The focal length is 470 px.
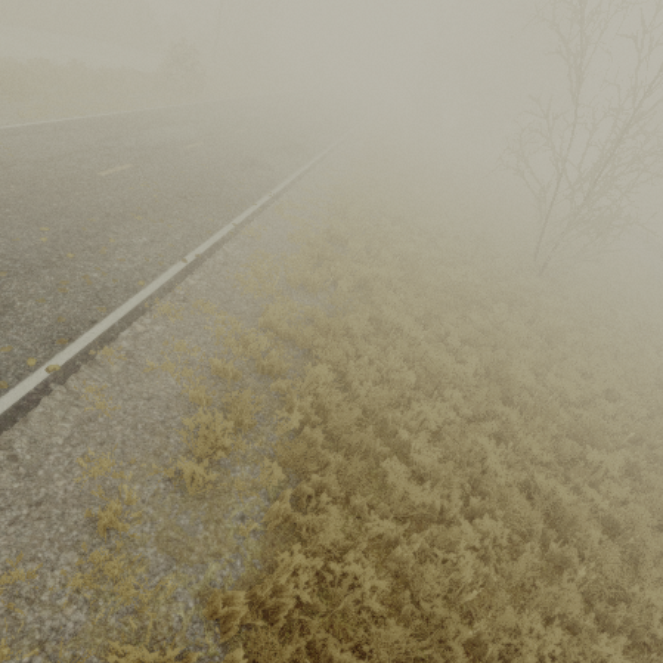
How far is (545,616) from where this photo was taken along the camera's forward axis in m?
6.18

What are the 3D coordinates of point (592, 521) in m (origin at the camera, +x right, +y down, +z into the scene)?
(3.84, 2.78, 7.29)

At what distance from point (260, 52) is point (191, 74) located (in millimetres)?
30135

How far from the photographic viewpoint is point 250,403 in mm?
6827

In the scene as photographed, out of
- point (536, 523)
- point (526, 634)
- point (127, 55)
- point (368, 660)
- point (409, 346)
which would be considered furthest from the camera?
point (127, 55)

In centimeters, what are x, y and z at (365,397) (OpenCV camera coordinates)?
(57, 112, 825)

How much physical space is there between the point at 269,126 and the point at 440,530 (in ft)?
75.0

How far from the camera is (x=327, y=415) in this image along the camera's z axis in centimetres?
768

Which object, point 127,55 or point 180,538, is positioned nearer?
point 180,538

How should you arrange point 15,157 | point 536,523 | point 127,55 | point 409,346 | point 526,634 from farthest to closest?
point 127,55 → point 15,157 → point 409,346 → point 536,523 → point 526,634

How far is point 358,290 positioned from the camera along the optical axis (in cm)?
1236

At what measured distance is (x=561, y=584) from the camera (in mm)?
6351

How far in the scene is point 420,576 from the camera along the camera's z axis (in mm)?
5827

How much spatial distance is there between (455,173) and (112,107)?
22.1 m

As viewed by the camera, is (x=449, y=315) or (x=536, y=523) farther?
(x=449, y=315)

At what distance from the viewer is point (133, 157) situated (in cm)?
1385

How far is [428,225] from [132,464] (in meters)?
15.7

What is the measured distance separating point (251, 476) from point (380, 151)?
1051 inches

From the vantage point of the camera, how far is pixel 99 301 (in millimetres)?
7894

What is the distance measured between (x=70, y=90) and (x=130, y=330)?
50.8ft

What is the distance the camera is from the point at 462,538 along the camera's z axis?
626cm

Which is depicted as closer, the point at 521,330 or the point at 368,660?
the point at 368,660
